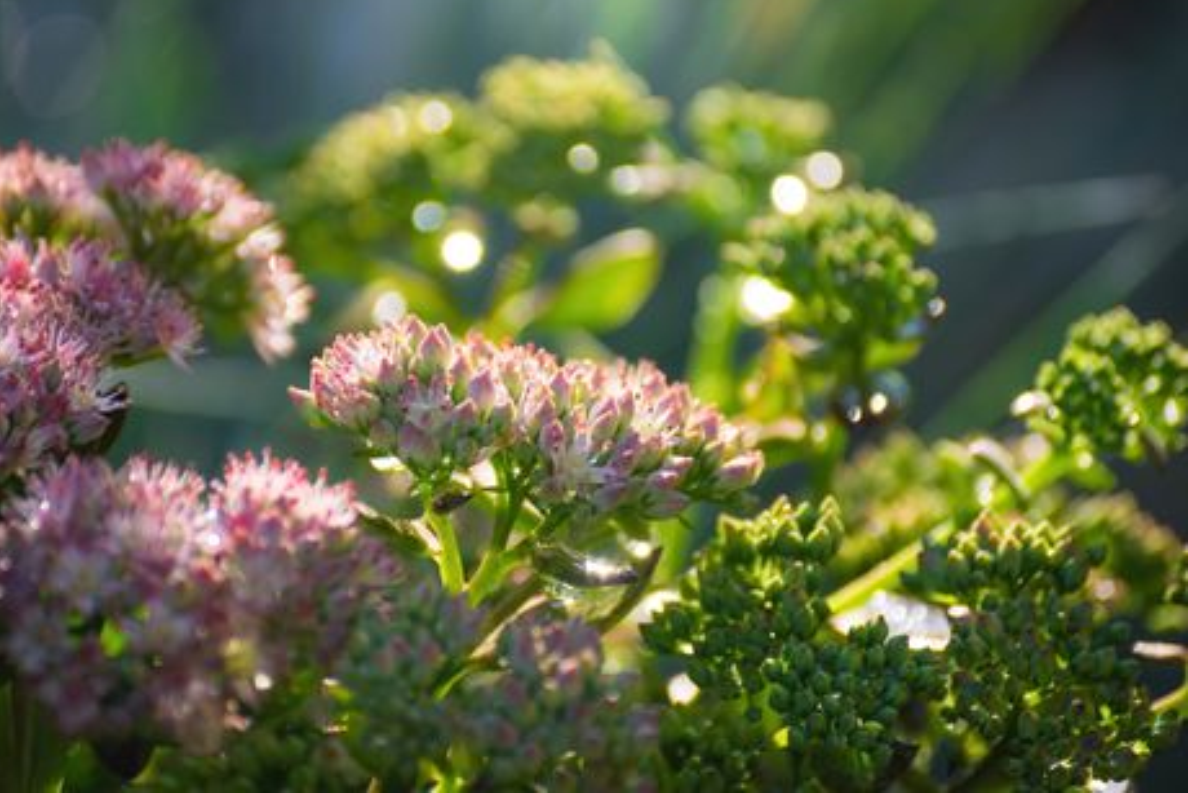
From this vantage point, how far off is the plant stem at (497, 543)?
35.1cm.
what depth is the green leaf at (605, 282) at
49.0cm.
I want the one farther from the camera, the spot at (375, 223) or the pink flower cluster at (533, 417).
The spot at (375, 223).
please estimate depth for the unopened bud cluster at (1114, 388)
38.7cm.
